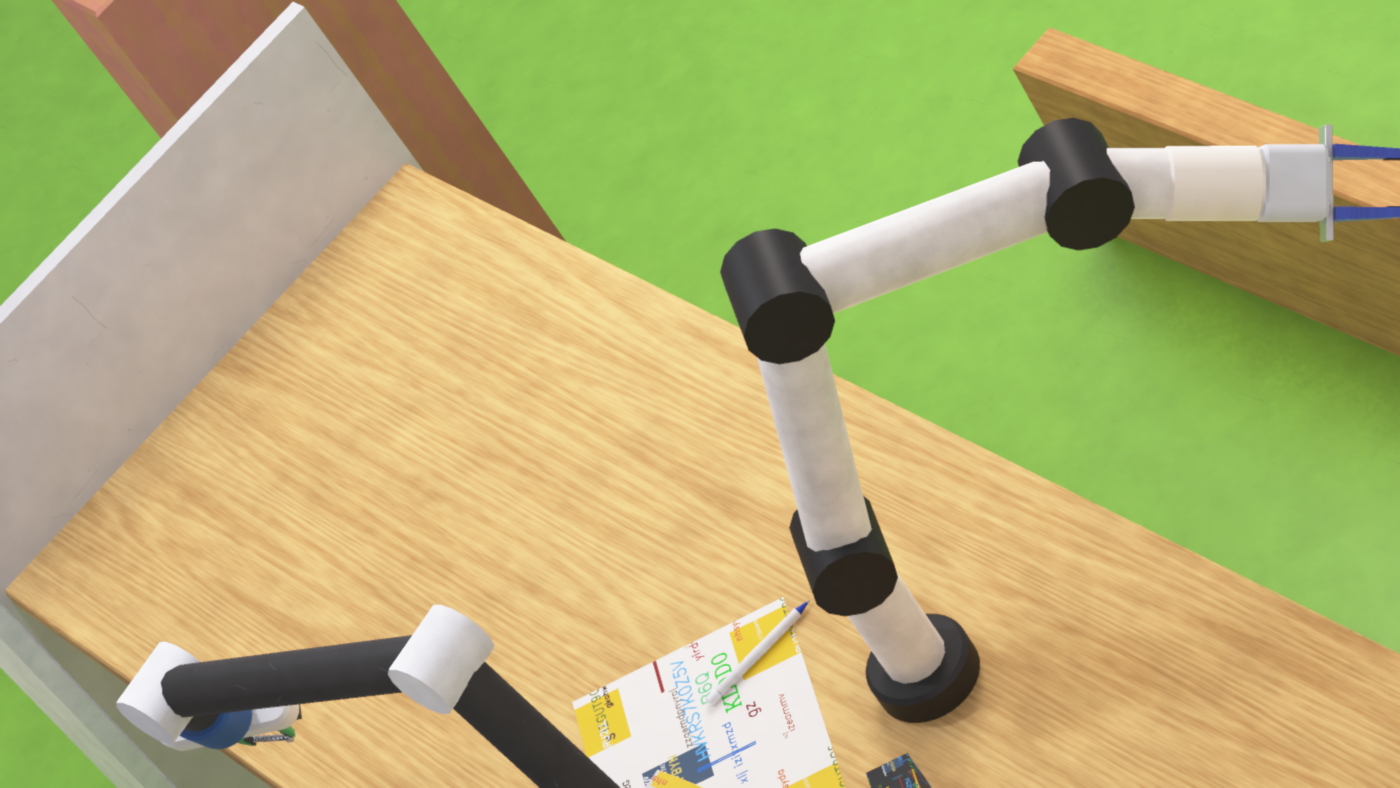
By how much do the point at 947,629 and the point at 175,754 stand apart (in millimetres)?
1158

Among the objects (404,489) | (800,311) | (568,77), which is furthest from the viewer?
(568,77)

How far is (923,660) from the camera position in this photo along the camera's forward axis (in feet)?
10.79

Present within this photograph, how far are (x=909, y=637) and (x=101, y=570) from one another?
100.3cm

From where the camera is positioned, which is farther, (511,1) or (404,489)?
(511,1)

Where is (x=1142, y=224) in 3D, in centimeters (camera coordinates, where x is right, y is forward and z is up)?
(54.9, 485.1, 21.0)

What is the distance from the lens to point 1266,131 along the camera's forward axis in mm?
4492

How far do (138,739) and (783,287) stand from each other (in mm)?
1405

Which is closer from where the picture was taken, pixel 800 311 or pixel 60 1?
pixel 800 311

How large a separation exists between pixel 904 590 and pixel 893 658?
2.57 inches

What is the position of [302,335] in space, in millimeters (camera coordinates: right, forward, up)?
(-406, 3998, 60)

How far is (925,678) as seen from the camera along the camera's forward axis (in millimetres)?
3300

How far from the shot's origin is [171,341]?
3.98 metres

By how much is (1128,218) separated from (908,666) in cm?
46.0

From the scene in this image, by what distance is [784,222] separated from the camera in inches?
206.14

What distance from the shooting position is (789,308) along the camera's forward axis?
9.762 ft

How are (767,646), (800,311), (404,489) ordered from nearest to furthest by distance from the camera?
(800,311), (767,646), (404,489)

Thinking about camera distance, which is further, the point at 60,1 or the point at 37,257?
the point at 37,257

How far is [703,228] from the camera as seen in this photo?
5.30 metres

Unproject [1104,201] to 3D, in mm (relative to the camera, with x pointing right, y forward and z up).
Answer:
(314, 3041, 150)

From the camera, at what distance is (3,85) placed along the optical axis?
6244 millimetres

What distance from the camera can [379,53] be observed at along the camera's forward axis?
4345 mm

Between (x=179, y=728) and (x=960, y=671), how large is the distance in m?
0.65
